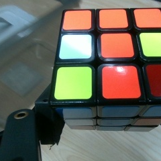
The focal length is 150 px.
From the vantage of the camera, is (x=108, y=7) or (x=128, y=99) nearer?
(x=128, y=99)

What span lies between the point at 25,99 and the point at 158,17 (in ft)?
0.763

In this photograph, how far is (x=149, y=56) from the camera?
0.069 m

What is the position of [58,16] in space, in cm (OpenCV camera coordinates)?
(-5.7, -16.9, 39.4)

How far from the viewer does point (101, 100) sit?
0.207 feet

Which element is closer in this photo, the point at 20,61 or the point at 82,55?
the point at 82,55

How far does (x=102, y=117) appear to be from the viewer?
0.258 ft

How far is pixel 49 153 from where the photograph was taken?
20.2 cm

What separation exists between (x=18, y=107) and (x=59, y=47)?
0.654 feet

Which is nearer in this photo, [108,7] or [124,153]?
[124,153]

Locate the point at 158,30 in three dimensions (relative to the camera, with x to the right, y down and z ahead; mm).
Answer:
(43, -28, 76)

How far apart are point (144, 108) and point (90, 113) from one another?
26 mm

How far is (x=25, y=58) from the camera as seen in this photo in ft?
1.025

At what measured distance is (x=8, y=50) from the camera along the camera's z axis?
0.329 metres

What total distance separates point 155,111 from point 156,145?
6.42 inches

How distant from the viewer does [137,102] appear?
6.1 centimetres

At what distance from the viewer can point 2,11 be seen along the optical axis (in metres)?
0.426
